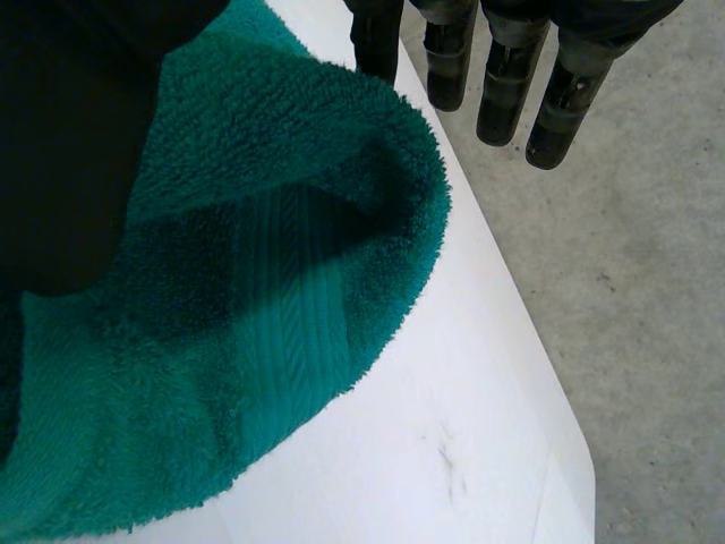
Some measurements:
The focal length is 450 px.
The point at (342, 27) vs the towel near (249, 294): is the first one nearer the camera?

no

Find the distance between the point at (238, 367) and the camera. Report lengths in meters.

0.140

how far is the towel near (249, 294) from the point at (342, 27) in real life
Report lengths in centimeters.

37.6

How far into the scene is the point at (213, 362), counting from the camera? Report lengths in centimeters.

13.7

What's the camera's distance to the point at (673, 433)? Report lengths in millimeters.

571

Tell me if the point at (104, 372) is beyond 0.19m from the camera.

no

